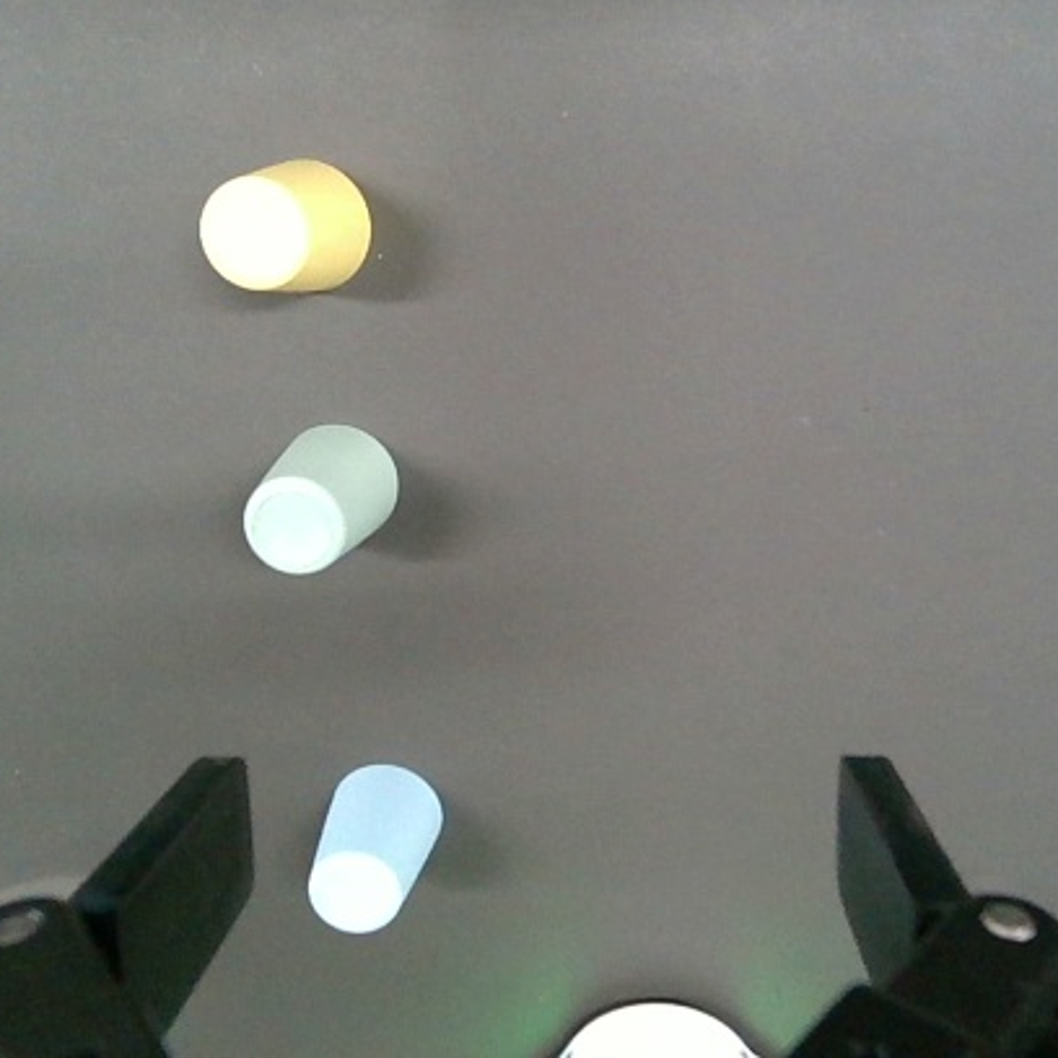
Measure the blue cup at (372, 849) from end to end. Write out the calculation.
True size ≈ 10.6 cm
Edge pixels: (342, 932), (403, 769)
Size in pixels = √((403 - 342)² + (932 - 769)²) = 174 px
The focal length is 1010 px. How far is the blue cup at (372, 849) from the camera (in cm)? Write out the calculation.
Depth = focal length × true size / size in pixels = 1010 × 10.6 / 174 = 61.5 cm
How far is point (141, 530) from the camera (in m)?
0.64
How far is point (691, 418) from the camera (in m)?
0.61
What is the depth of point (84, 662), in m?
0.67
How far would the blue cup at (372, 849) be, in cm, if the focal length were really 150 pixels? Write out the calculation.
Depth = focal length × true size / size in pixels = 150 × 10.6 / 174 = 9.1 cm
